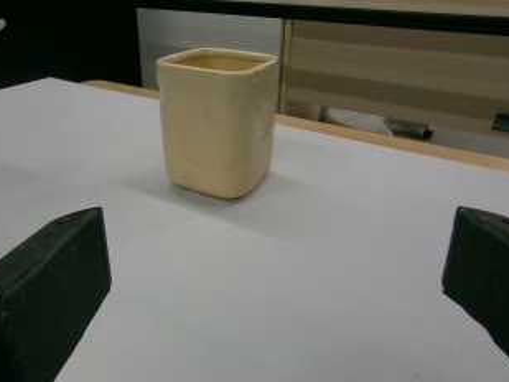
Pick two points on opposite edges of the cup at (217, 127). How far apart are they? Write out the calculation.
Physical span: about 13.5 cm
Edge pixels: (217, 48), (217, 196)
Span in the image = 196 - 48 = 148 px
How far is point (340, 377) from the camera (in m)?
0.17
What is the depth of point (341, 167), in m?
0.37
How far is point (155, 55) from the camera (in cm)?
178.6
